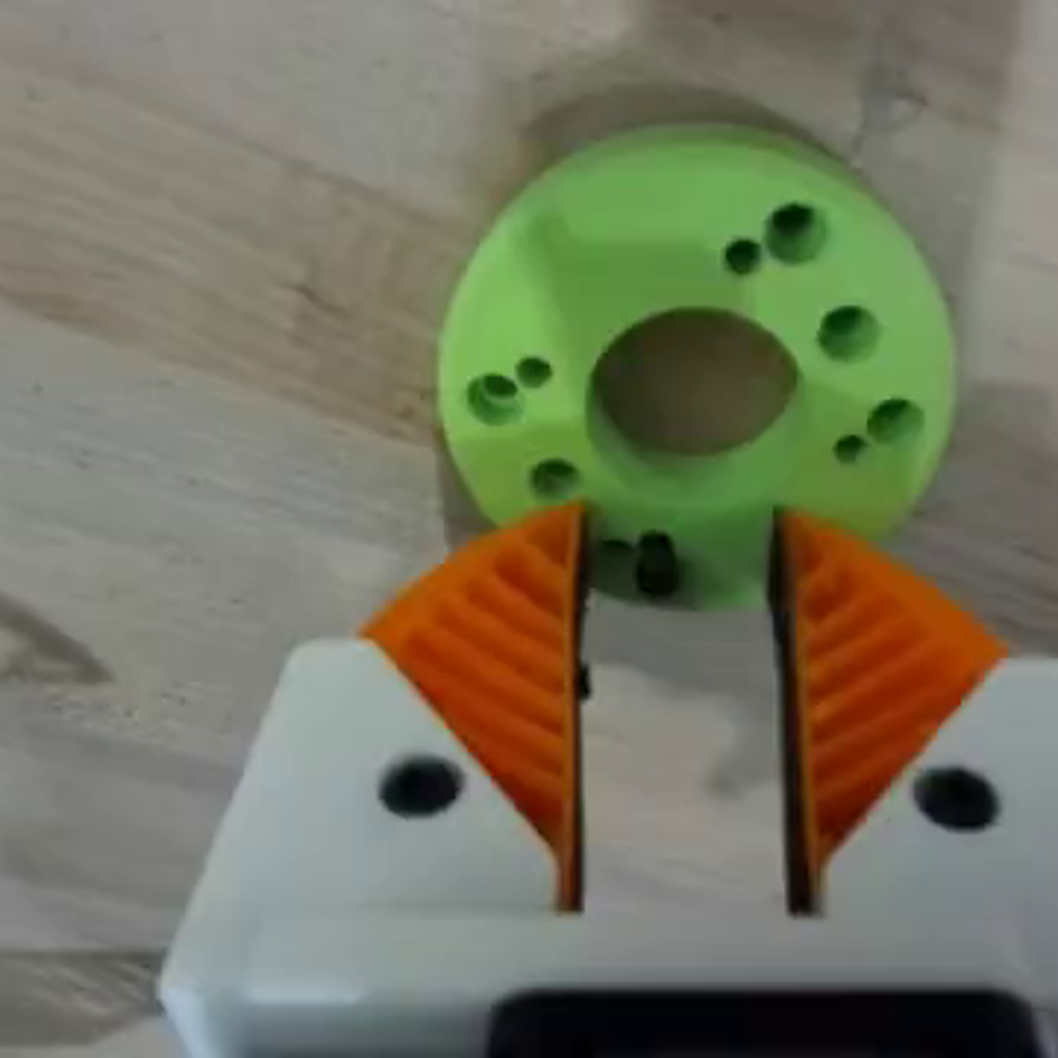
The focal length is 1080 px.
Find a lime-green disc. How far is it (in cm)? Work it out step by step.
Position in the image: (692, 216)
Edge pixels: (466, 484), (911, 246)
Apparent span = √((911 − 466)² + (484 − 246)²) = 505 px
Actual span ≈ 9.0 cm
Depth = focal length × actual span / apparent span = 1080 × 9.0 / 505 = 19.2 cm
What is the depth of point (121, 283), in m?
0.193
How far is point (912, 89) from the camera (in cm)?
17.7
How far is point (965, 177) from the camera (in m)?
0.184
